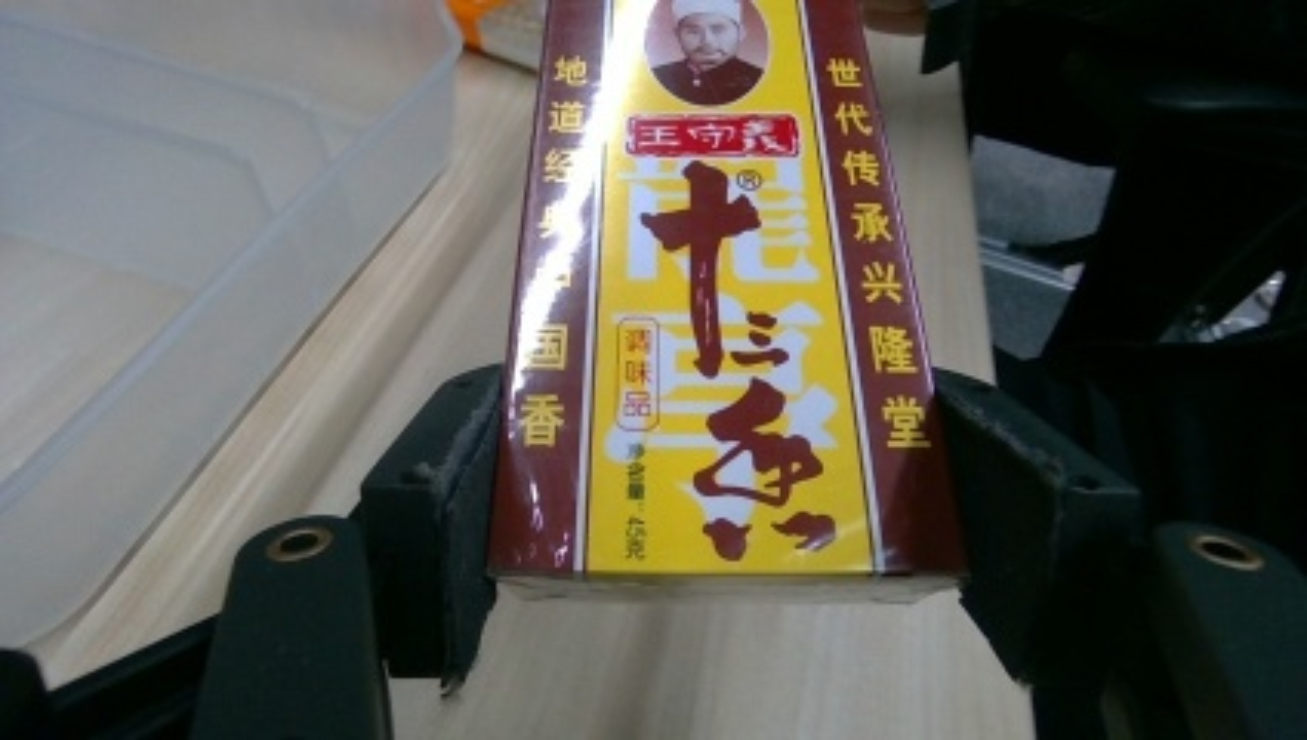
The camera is 16.9 centimeters above the tabletop.
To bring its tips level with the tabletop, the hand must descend 7.8 centimeters.
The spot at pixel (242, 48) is 0.0 centimeters above the tabletop.
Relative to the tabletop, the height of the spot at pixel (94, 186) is 4.0 centimeters.
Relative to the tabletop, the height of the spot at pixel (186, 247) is 2.4 centimeters.
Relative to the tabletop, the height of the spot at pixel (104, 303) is 0.0 centimeters.
